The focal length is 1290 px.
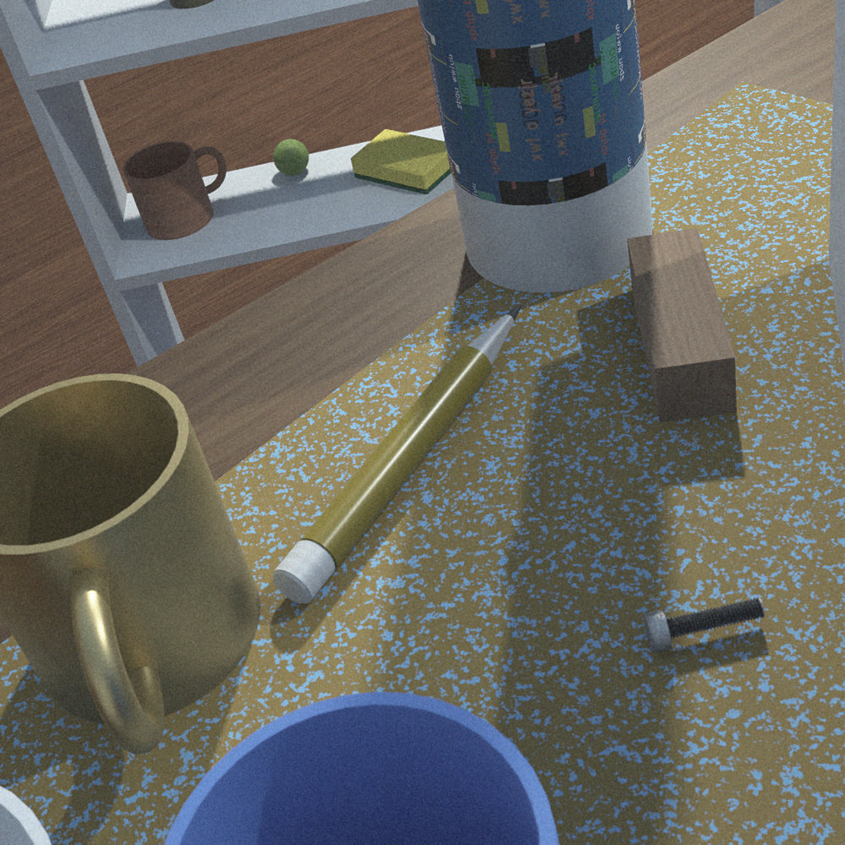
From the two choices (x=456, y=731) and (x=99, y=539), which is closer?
(x=456, y=731)

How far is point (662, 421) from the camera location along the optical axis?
0.433 meters

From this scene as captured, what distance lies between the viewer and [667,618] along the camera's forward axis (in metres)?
0.363

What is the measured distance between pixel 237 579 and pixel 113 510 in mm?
58

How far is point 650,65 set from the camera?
2248 mm

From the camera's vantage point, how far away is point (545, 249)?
0.486 m

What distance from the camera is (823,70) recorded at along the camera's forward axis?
0.586 m

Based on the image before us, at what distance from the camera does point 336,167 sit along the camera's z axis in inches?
63.78

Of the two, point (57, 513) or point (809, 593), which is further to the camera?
point (57, 513)

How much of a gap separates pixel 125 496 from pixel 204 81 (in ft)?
7.390

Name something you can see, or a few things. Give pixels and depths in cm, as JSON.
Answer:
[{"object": "marker", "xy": [389, 466], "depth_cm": 42.2}, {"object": "bolt", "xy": [697, 622], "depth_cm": 36.0}]

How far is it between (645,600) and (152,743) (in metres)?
0.146

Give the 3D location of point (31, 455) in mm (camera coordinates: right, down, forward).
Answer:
(-118, 10, 390)

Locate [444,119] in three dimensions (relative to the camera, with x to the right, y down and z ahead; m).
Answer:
(0.008, -0.112, 0.476)

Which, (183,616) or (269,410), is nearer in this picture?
(183,616)

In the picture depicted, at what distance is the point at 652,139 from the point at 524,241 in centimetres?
11.9

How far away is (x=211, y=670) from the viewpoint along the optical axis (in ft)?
1.247

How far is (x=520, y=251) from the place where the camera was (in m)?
0.489
